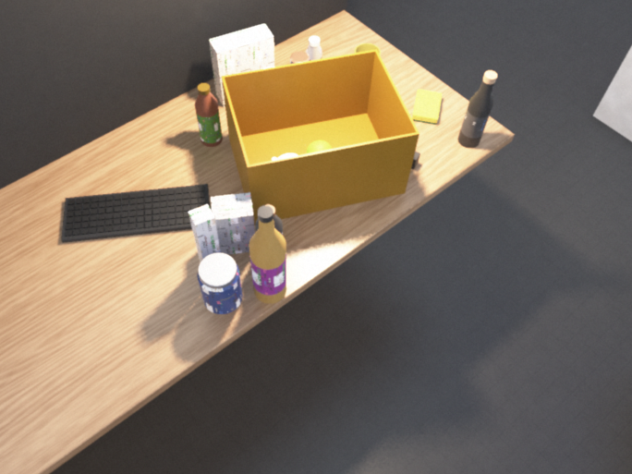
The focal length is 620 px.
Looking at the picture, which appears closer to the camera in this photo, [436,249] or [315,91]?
[315,91]

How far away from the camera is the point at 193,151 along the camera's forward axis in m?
1.650

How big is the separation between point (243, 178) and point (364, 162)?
29.8 centimetres

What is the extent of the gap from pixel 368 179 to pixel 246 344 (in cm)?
84.9

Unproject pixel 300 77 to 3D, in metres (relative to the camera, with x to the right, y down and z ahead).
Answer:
(-0.039, -0.406, 1.567)

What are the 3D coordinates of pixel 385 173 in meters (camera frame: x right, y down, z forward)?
(0.169, -0.154, 1.499)

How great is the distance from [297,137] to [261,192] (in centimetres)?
32.1

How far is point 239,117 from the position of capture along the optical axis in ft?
5.322

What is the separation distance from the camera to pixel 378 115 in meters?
1.651

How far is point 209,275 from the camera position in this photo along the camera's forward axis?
4.230ft

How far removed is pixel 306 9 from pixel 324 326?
3.393ft

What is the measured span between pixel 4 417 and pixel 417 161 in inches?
44.52

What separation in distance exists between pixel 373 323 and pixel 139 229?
3.152 feet

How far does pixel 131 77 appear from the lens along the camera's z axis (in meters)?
1.606

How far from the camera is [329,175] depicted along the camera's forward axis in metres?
1.443

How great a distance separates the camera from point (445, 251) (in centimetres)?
231.7

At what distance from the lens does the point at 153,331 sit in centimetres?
135.4

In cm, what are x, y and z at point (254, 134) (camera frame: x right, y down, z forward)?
(-16.8, -28.1, 168.9)

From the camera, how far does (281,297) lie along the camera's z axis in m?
1.402

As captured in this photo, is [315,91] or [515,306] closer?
[315,91]
